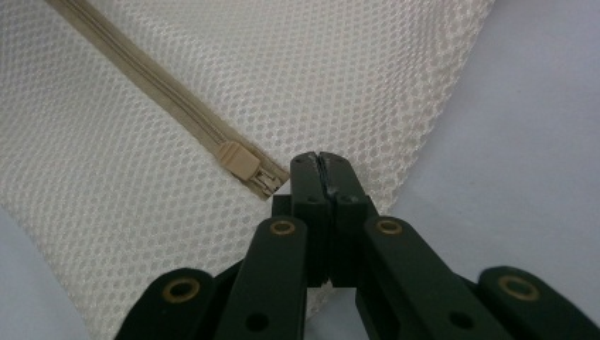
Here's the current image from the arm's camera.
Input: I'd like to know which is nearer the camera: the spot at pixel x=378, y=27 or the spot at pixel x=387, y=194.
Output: Depth-wise, of the spot at pixel x=378, y=27 and the spot at pixel x=387, y=194, the nearer is the spot at pixel x=387, y=194.
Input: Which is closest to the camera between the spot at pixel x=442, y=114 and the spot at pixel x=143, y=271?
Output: When the spot at pixel x=442, y=114 and the spot at pixel x=143, y=271 are compared by distance to the camera, the closer is the spot at pixel x=143, y=271.
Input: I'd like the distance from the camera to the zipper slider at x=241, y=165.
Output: From the lens, the zipper slider at x=241, y=165 is about 9.7cm away.
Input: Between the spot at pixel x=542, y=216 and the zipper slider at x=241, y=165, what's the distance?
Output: A string stretched from the spot at pixel x=542, y=216 to the zipper slider at x=241, y=165 would measure 9.8cm.
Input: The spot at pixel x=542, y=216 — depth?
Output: The spot at pixel x=542, y=216 lies at roughly 9.8cm from the camera.
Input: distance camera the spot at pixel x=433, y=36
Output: The spot at pixel x=433, y=36 is at a depth of 10.2cm.
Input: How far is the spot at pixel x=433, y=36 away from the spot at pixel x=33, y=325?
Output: Between the spot at pixel x=433, y=36 and the spot at pixel x=33, y=325, the distance is 17.0cm.
